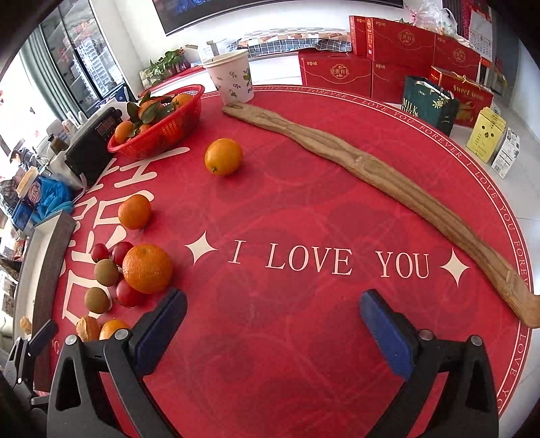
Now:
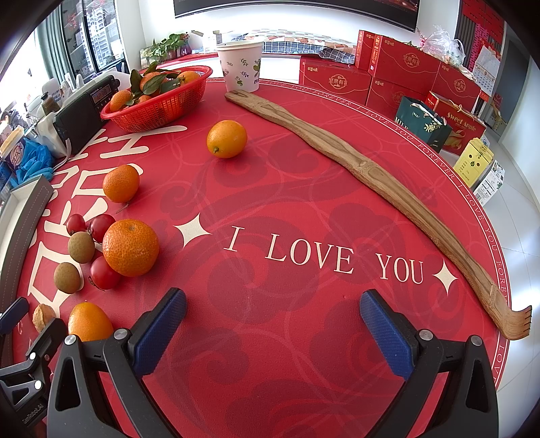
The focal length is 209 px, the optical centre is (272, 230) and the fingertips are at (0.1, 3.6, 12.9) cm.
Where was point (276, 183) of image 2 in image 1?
[274, 192]
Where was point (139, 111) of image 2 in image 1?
[142, 141]
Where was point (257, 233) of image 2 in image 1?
[257, 244]
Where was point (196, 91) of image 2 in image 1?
[192, 111]
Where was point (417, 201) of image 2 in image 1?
[418, 190]
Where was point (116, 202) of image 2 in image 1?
[132, 229]
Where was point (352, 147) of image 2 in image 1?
[347, 142]
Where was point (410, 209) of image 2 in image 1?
[411, 200]
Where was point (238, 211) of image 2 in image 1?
[239, 224]
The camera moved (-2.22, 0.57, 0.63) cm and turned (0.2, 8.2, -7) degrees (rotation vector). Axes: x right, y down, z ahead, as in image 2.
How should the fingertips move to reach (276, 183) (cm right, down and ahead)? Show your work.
Match in image 1: (274, 192)
Lens distortion: small
Corrected for the turn = (274, 192) rotated by (-0.2, -8.2, 7) degrees = (249, 191)
Shift in x = 249 − 276 = -27 px
Pixels from centre = 249 − 272 = -23 px
Depth = (focal length × move right − pixels from centre × move ahead) ÷ shift = (209 × (-2.22) − (-23) × 0.63) ÷ (-27) = (-463.98 − (-14.49)) ÷ (-27) = -449.49 ÷ (-27) = 16.6 cm
Right of the camera = (x − centre x) × depth ÷ focal length = (276 − 272) × 16.6 ÷ 209 = 0.3 cm
Down from the camera = (y − centre y) × depth ÷ focal length = (183 − 230) × 16.6 ÷ 209 = -3.7 cm
From the fingertips = (right, down, depth) − fingertips = (0.3, -3.7, 16.6) − (0.1, 3.6, 12.9) = (0.2, -7.3, 3.7) cm
Between the fingers? no
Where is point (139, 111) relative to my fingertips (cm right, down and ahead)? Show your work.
Match in image 1: (142, 141)
Lens distortion: too large to triangulate
Depth by eye ≈ 17.4 cm
Right of the camera ≈ -15.1 cm
Down from the camera ≈ -13.6 cm
From the fingertips = (right, down, depth) − fingertips = (-15.1, -13.6, 17.4) − (0.1, 3.6, 12.9) = (-15.2, -17.2, 4.5) cm
Between the fingers? no
